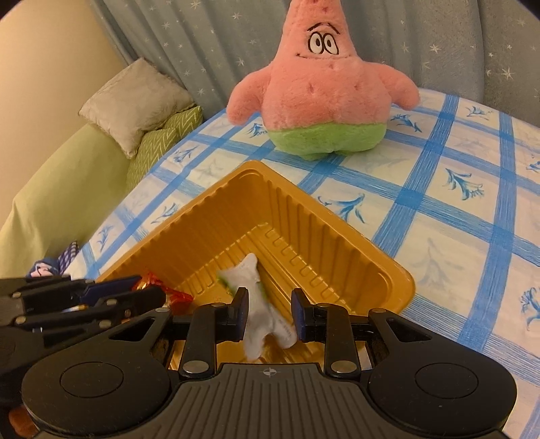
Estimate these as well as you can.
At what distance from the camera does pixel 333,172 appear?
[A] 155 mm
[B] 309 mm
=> B
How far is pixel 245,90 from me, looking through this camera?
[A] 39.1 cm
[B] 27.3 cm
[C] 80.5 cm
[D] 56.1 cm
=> B
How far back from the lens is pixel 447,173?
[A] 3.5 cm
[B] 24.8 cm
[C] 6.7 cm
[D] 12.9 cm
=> B
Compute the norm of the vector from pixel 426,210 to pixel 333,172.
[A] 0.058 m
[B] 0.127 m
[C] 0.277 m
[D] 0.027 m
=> B
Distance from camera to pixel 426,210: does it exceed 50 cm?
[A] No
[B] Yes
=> A
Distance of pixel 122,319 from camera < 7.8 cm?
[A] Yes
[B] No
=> B
